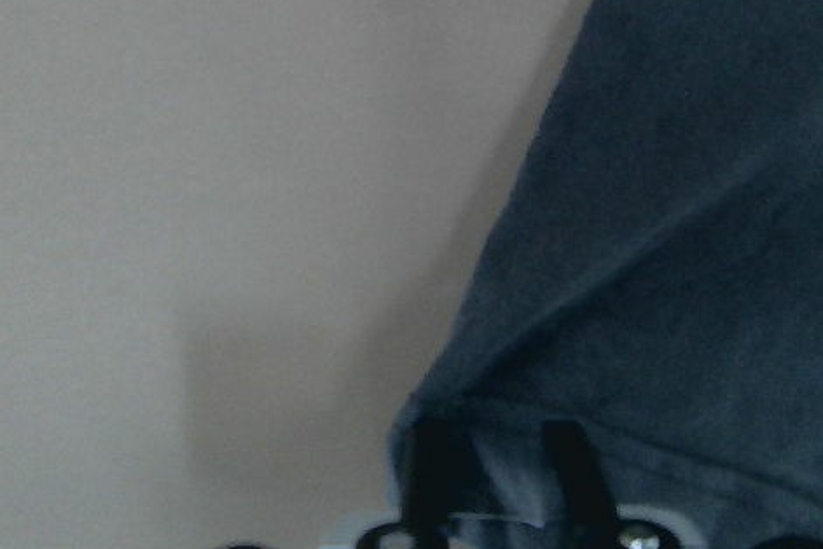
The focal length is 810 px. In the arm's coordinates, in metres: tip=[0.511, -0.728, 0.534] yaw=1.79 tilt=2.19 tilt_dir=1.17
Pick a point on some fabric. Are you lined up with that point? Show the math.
Fabric: at (734, 275)
Spot straight below the gripper: (500, 464)
Offset right in the picture ~ 0.032 m
Offset up in the picture ~ -0.038 m, after correcting for the viewing angle (in raw pixels, the point is above the landing spot)
Picture right, in the arm's axes = (cos(yaw), sin(yaw)) = (cos(1.79), sin(1.79)) = (-0.217, 0.976)
Picture up, in the arm's axes = (-sin(yaw), cos(yaw)) = (-0.976, -0.217)
Move = offset right * picture right + offset up * picture up = 0.032 * (-0.217, 0.976) + (-0.038) * (-0.976, -0.217) = (0.030, 0.039) m
Goal = tip + move = (0.511, -0.728) + (0.030, 0.039) = (0.541, -0.689) m
Distance to move = sqrt(0.030**2 + 0.039**2) = 0.049 m
Lined up (within 0.02 m)? 0.049 >= 0.02, so no
